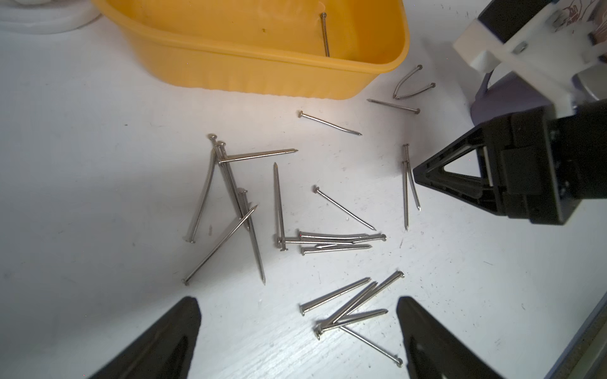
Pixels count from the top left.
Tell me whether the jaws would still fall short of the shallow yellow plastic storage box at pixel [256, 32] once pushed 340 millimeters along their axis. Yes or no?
No
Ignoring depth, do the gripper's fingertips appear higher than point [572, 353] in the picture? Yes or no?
Yes
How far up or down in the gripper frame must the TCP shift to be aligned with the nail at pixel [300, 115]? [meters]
Up: 0.051 meters
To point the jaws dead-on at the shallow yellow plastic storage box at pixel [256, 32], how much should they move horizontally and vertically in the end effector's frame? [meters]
Left: 0.045 meters; up: 0.121 meters
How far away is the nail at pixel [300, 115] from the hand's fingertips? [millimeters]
About 167 millimeters
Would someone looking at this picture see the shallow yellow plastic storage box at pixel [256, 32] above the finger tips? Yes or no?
Yes
